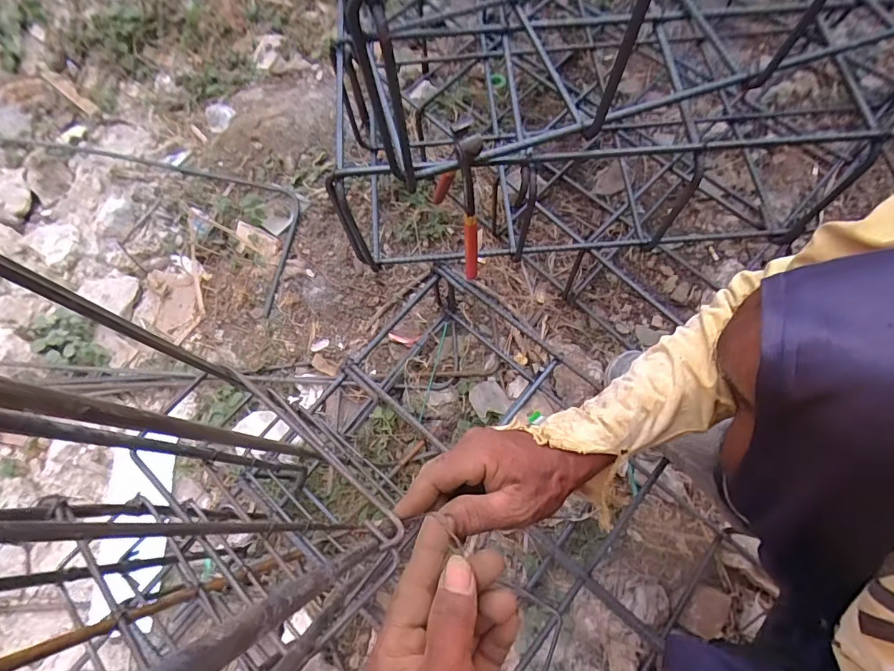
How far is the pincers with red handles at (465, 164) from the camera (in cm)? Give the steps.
Edge pixels: (476, 135), (468, 279)
Physical size: about 16.5 cm
Apparent size = sqrt((476 - 468)^2 + (279 - 135)^2) = 144 px
Focal length: about 460 px
Distance = focal length * physical size / apparent size = 460 * 16.5 / 144 = 52.7 cm
